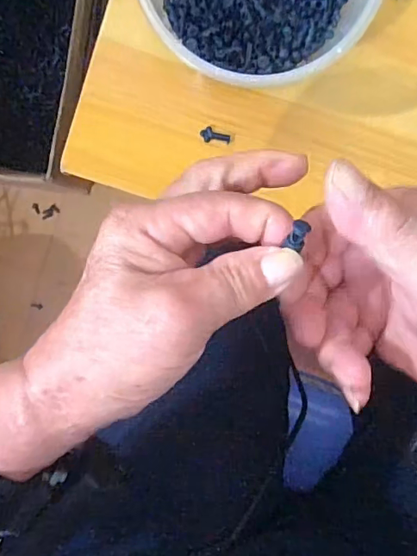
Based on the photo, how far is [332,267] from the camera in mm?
231

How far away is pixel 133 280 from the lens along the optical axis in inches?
7.19

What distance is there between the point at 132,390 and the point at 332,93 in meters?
0.25

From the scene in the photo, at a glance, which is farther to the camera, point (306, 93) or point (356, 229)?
point (306, 93)

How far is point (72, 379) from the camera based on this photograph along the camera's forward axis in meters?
0.19

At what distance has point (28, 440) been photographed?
0.619 feet

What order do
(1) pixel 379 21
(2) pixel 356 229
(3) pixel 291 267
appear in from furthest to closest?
(1) pixel 379 21
(3) pixel 291 267
(2) pixel 356 229

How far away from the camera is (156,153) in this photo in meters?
0.34

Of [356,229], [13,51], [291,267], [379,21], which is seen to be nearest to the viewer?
[356,229]

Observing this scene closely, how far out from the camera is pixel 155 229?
0.19 metres

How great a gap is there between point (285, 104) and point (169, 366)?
22.1 cm

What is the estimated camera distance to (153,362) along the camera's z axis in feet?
0.59

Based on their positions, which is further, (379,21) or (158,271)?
(379,21)

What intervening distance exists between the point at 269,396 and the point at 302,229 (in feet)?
0.79

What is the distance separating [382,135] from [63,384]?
0.27 metres

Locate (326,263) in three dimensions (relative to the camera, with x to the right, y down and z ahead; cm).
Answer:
(5.6, -0.7, 22.9)

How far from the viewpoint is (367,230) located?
0.17 m

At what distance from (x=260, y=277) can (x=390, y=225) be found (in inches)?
2.09

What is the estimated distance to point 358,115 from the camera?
0.33 m

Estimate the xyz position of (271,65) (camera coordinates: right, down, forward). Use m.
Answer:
(0.040, -0.133, 0.302)

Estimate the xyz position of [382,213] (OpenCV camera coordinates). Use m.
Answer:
(0.062, -0.023, 0.171)

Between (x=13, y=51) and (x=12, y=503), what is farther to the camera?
(x=13, y=51)

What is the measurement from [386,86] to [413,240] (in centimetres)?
20.3
